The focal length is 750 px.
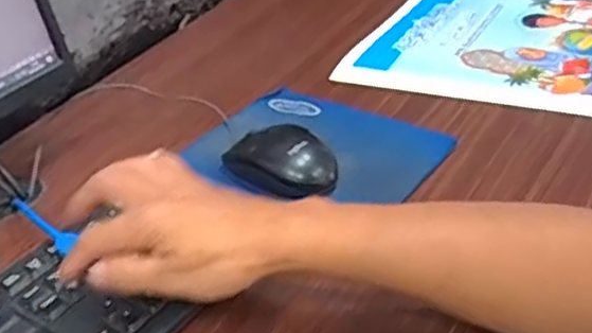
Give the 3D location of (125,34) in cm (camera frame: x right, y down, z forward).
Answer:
(-19.8, -15.4, 90.4)

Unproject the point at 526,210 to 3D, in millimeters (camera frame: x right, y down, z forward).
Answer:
(129, 24, 408)

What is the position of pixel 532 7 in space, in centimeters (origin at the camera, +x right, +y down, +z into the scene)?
(26.6, -17.8, 82.8)

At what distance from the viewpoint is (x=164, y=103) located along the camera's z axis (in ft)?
2.37

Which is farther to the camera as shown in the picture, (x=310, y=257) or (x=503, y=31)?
(x=503, y=31)

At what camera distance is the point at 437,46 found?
777mm

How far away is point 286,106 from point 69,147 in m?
0.21

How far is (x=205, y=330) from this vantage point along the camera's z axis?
49.7cm

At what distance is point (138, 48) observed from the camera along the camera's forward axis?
3.058 feet

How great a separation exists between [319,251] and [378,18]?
57.7 centimetres

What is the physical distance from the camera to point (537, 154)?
0.61 metres

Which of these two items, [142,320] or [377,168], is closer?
[142,320]

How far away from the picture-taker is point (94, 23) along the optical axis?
863 mm

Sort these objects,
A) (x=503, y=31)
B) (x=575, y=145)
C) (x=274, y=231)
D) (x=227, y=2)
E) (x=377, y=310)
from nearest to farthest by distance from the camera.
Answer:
(x=274, y=231)
(x=377, y=310)
(x=575, y=145)
(x=503, y=31)
(x=227, y=2)

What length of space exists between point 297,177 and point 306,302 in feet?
0.40

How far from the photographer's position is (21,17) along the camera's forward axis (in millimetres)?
638

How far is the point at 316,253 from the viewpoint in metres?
0.43

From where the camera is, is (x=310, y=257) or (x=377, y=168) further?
(x=377, y=168)

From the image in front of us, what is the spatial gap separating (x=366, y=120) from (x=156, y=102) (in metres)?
0.20

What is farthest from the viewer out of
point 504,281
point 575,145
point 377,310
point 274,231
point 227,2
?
point 227,2

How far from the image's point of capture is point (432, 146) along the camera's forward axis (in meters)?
0.63

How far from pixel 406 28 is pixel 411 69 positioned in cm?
10.9

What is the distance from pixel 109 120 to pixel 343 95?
0.23m
